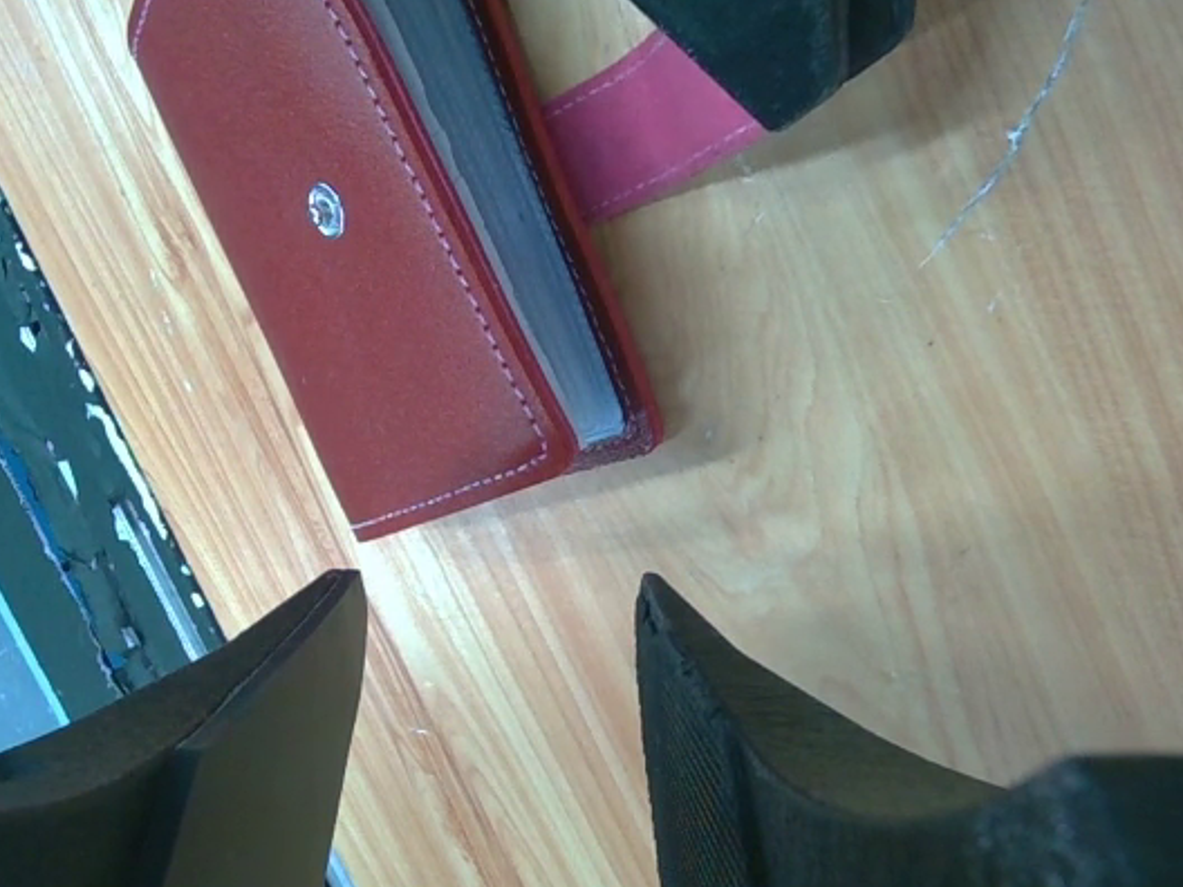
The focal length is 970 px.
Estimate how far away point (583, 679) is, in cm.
20.4
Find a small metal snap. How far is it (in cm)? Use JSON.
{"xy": [323, 202], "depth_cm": 15.2}
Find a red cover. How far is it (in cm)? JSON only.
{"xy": [388, 325], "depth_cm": 15.3}
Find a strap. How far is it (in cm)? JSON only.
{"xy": [646, 124], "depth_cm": 15.0}
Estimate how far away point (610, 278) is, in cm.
16.6
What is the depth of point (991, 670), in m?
0.153
